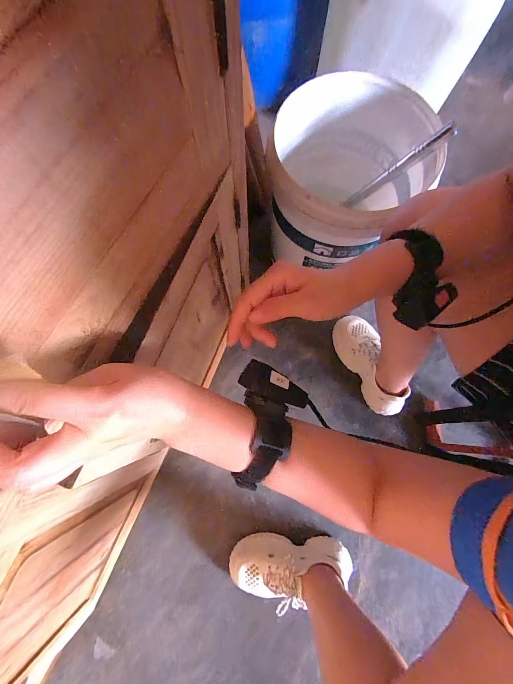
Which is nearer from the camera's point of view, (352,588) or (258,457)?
(258,457)

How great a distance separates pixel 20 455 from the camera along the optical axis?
14.6 centimetres

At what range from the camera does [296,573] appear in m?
0.590

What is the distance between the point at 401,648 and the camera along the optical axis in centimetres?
66.6

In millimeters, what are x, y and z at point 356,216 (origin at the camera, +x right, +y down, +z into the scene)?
(165, -208, 484)

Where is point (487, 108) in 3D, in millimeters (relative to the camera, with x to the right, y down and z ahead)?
(803, -811, 1016)

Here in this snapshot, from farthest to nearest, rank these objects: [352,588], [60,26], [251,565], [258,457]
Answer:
[352,588]
[251,565]
[258,457]
[60,26]

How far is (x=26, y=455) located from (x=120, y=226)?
0.149 m

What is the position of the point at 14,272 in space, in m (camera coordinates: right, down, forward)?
(-0.125, -0.036, 0.150)

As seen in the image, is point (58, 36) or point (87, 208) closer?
point (58, 36)

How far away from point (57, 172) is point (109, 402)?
0.126 metres

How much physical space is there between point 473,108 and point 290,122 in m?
0.906

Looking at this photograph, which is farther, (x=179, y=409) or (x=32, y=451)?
(x=179, y=409)

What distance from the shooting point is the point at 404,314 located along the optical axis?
0.309 m

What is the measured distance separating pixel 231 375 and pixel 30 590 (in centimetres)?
53.0

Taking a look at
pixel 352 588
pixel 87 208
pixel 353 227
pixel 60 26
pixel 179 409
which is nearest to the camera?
pixel 60 26

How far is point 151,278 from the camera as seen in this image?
0.268 meters

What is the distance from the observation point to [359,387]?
781 mm

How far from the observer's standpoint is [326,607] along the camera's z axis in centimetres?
50.8

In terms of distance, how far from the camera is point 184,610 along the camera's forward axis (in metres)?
0.658

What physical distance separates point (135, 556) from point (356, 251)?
2.776 feet

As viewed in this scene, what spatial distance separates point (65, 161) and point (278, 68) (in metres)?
1.037

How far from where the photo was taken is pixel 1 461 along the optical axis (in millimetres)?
141
